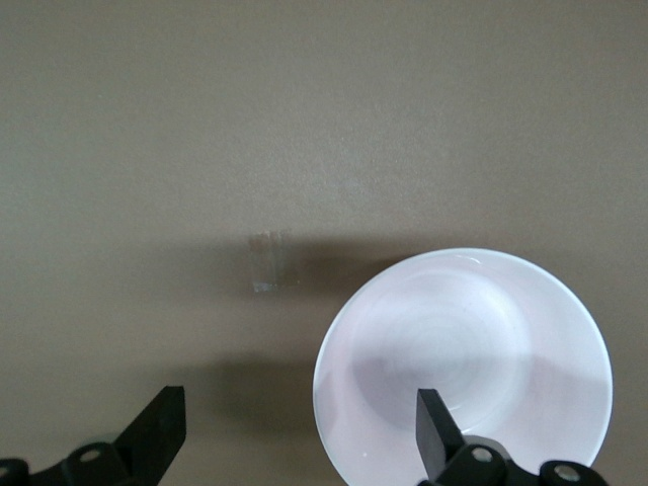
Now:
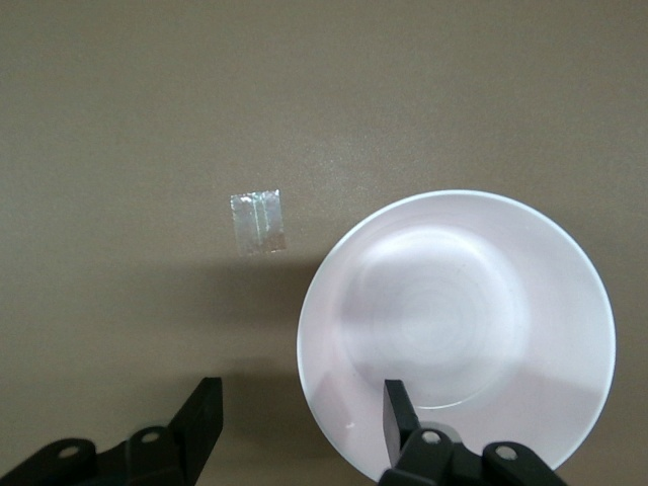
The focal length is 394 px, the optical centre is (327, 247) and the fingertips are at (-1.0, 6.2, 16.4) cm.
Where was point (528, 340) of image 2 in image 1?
[530, 368]
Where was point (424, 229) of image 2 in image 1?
[434, 272]
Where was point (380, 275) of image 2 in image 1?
[389, 313]
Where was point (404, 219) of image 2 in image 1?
[415, 267]
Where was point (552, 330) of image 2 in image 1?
[553, 363]
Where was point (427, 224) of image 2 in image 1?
[437, 269]
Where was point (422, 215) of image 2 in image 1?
[433, 264]
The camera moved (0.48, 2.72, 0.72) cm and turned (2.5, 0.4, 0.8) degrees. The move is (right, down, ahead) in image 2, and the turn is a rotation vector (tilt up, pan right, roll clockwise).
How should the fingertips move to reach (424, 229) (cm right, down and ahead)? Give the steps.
Same point in image 1: (434, 272)
Lens distortion: small
Without the rotation = (434, 272) rotated by (-2.5, -0.4, -0.8) degrees = (432, 288)
Shift in y = 288 - 229 = 59 px
Pixels from centre = 288 - 247 = 41 px
Depth = (focal length · move down - pixels from centre · move ahead) / shift = (394 · 2.72 - 41 · 0.72) / 59 = (1071.68 - 29.52) / 59 = 1042.16 / 59 = 17.7 cm
Right of the camera = (x - centre x) · depth / focal length = (424 - 327) · 17.7 / 394 = 4.4 cm
Down from the camera = (y - centre y) · depth / focal length = (229 - 247) · 17.7 / 394 = -0.8 cm
Offset = (right, down, depth) - fingertips = (4.4, -0.8, 17.7) - (-1.0, 6.2, 16.4) = (5.4, -7.0, 1.3) cm
Between the fingers? no
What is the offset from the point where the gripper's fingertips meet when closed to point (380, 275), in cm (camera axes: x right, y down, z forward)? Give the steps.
Same point in image 1: (389, 313)
Lens distortion: small
Without the rotation = (389, 313) rotated by (-2.5, -0.4, -0.8) degrees = (388, 330)
Shift in y = 330 - 275 = 55 px
Pixels from centre = 330 - 247 = 83 px
Depth = (focal length · move down - pixels from centre · move ahead) / shift = (394 · 2.72 - 83 · 0.72) / 55 = (1071.68 - 59.76) / 55 = 1011.92 / 55 = 18.4 cm
Right of the camera = (x - centre x) · depth / focal length = (380 - 327) · 18.4 / 394 = 2.5 cm
Down from the camera = (y - centre y) · depth / focal length = (275 - 247) · 18.4 / 394 = 1.3 cm
Offset = (right, down, depth) - fingertips = (2.5, 1.3, 18.4) - (-1.0, 6.2, 16.4) = (3.5, -4.9, 2.0) cm
Between the fingers? no
